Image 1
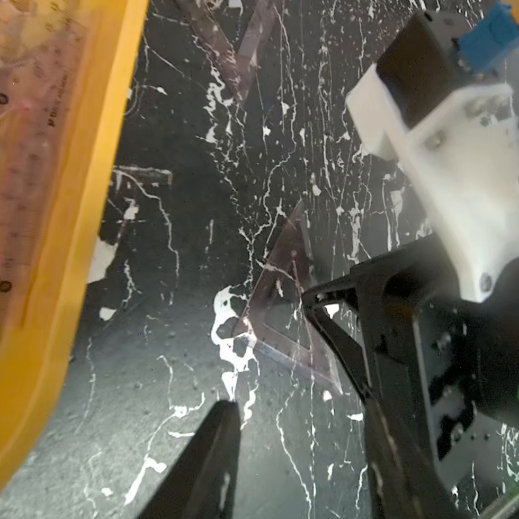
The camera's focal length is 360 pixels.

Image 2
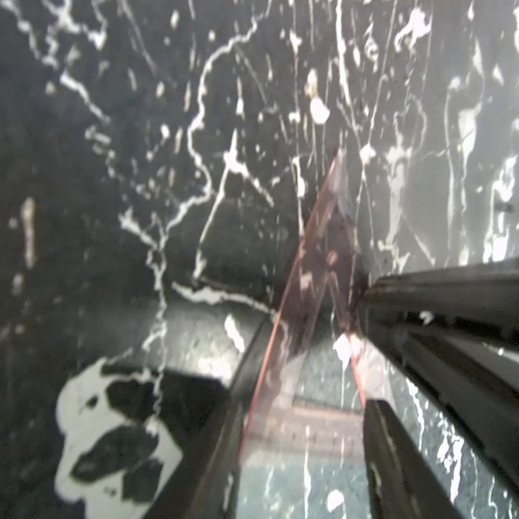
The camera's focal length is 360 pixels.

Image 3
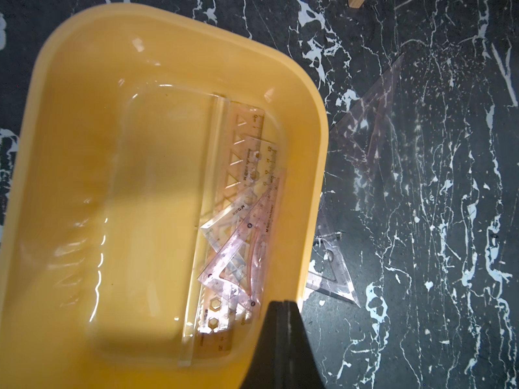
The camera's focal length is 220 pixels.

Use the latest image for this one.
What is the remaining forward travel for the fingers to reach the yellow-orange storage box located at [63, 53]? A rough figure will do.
About 3 inches

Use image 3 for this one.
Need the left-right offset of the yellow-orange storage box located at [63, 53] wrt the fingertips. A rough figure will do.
Left by 5 inches

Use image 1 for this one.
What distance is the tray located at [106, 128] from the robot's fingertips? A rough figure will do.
About 4 inches

